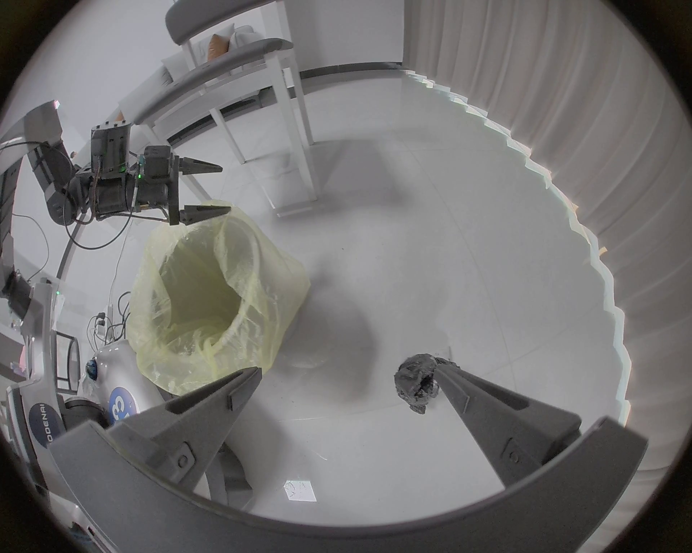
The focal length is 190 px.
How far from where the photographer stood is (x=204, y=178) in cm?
72.7

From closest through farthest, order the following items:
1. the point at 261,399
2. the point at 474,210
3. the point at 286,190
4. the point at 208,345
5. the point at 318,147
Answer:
the point at 208,345, the point at 261,399, the point at 474,210, the point at 286,190, the point at 318,147

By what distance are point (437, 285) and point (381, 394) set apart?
0.280 meters

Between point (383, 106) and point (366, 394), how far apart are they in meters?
1.356

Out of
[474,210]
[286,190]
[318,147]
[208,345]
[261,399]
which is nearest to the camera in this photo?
[208,345]

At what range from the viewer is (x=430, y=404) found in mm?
331

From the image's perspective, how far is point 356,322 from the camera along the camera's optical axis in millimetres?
416

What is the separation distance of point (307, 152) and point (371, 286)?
64.4cm

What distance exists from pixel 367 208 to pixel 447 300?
0.339 meters

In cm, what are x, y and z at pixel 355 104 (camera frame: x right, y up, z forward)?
(6.0, 102.9, 87.4)

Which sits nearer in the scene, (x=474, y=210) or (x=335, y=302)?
(x=335, y=302)

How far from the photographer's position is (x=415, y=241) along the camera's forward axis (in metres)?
0.479

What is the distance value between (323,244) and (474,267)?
41.3cm

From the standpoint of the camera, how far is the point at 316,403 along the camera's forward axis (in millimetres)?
354

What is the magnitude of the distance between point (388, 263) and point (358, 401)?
1.073ft

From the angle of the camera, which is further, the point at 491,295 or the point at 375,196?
the point at 375,196

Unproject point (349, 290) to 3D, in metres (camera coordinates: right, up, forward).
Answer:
(0.010, -0.032, 0.445)

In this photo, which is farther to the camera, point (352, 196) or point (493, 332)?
point (352, 196)

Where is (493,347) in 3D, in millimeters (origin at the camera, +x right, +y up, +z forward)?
(351, -167, 357)

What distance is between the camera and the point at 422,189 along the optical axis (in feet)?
1.803

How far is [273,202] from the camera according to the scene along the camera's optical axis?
0.587 meters

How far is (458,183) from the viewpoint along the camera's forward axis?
0.555 metres

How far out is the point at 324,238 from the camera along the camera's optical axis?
1.669 ft
